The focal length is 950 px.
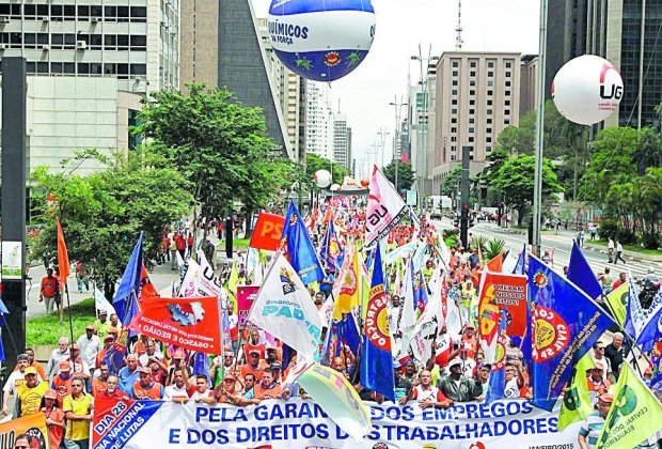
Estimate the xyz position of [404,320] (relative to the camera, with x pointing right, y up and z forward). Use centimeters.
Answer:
(103, -135, 1344)

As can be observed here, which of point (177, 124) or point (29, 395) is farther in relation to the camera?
point (177, 124)

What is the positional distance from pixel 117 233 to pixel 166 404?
1264 centimetres

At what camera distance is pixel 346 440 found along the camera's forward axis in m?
9.70

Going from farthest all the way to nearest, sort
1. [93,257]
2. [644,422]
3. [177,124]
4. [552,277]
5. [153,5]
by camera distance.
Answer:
[153,5]
[177,124]
[93,257]
[552,277]
[644,422]

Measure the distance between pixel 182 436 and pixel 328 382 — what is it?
5.36 ft

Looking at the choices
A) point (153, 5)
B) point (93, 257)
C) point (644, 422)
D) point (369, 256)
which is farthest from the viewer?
point (153, 5)

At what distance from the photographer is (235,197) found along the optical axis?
1423 inches

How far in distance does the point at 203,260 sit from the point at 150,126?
65.9 feet

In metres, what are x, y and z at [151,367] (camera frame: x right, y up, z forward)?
(-2.07, -1.64, 10.93)

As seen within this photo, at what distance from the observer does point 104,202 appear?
22.1 m

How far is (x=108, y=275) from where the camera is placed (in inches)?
849

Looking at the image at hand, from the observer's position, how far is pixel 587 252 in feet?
181

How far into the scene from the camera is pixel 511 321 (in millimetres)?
11969

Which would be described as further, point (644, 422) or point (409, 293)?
point (409, 293)

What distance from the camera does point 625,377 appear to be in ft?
25.9

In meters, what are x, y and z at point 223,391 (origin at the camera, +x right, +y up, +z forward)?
(-1.12, -1.74, 9.93)

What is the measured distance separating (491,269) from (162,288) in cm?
1495

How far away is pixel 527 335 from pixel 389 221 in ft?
23.9

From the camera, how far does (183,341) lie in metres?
10.5

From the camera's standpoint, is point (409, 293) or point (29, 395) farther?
point (409, 293)

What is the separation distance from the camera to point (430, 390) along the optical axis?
33.2 feet

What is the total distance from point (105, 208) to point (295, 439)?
13558 millimetres
